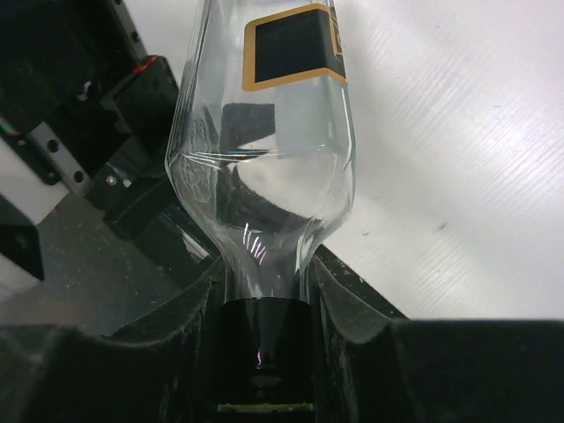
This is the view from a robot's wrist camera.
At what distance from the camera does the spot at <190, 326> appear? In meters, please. About 0.076 m from the camera.
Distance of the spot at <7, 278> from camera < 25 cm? Yes.
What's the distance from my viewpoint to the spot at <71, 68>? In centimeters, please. 15.5 cm.
